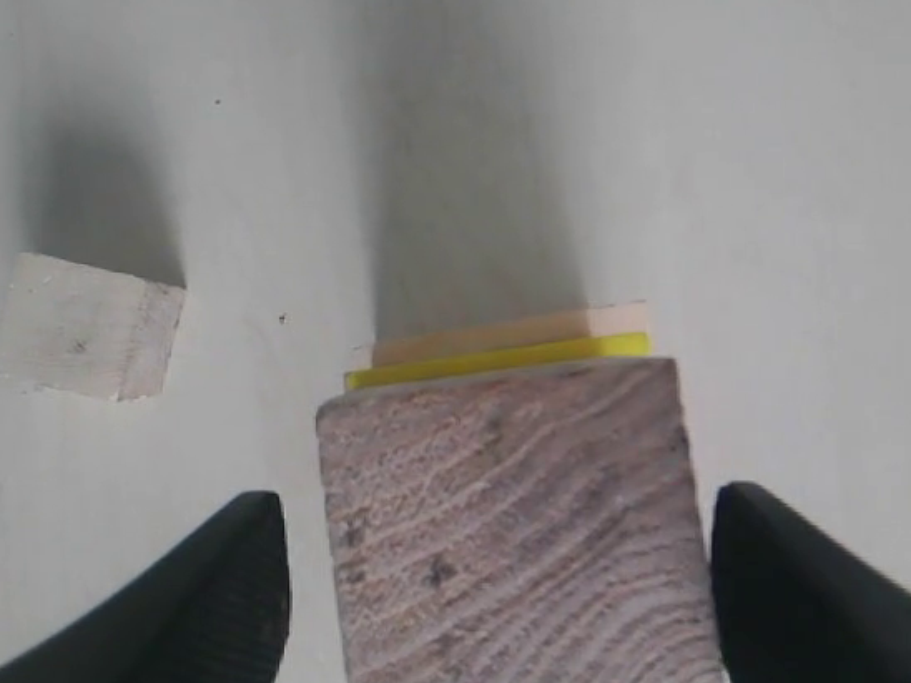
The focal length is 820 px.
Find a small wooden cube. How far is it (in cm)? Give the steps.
Position in the image: (87, 331)
Endpoints: (74, 391), (102, 269)
Span in pixels = sqrt((102 - 74)^2 + (391 - 269)^2) = 125 px
Actual span: about 3.8 cm
Depth = focal length * actual span / span in pixels = 820 * 3.8 / 125 = 24.9 cm
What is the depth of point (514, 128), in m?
0.31
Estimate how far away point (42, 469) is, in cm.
29.0
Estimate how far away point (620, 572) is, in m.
0.11
